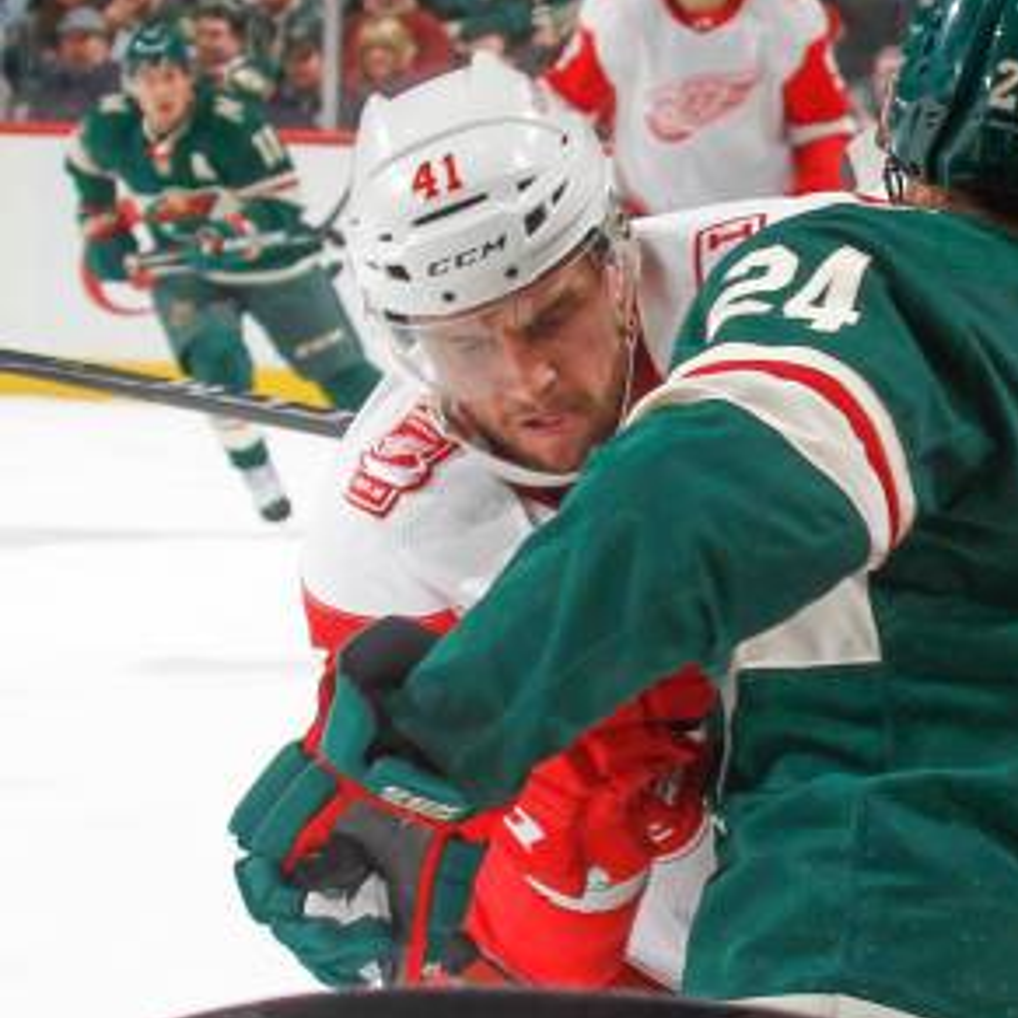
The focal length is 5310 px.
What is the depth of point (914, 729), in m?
4.15
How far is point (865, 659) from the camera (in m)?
4.14
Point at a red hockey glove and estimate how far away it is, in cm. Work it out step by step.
Pixel: (589, 848)
Edge pixels: (509, 970), (701, 680)
Size in the image = √((701 − 509)² + (970 − 680)²) = 348 px
True size ≈ 30.1 cm
Distance from the camera = focal length × true size / size in the image = 5310 × 30.1 / 348 = 459.3 cm
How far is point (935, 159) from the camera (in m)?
4.41
